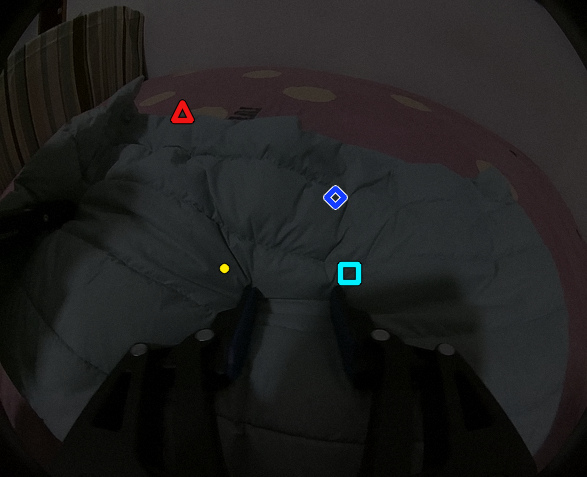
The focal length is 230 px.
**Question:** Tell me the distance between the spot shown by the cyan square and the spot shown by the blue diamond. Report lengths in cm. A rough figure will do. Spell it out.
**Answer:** Five centimetres

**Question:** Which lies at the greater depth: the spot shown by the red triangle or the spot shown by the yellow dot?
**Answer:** The spot shown by the red triangle

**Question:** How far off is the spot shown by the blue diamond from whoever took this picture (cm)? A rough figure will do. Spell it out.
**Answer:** Fourteen centimetres

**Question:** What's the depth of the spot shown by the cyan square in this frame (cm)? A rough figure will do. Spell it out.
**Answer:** Twelve centimetres

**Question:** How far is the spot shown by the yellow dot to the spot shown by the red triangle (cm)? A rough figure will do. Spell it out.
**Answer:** Thirty-nine centimetres

